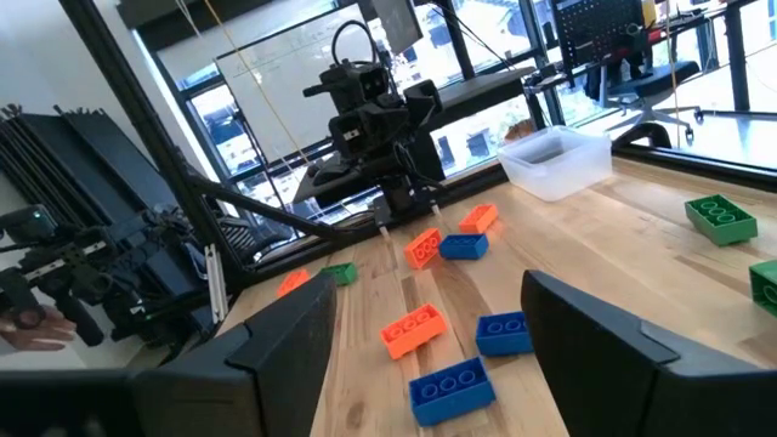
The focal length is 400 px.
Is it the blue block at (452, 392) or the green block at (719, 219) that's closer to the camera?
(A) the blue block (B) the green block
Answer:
(A) the blue block
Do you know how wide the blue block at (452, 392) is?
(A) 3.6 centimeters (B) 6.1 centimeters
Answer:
(A) 3.6 centimeters
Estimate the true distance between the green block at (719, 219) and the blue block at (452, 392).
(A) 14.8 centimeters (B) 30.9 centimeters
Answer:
(B) 30.9 centimeters
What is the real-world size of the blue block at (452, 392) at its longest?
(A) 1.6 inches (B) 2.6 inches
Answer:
(B) 2.6 inches
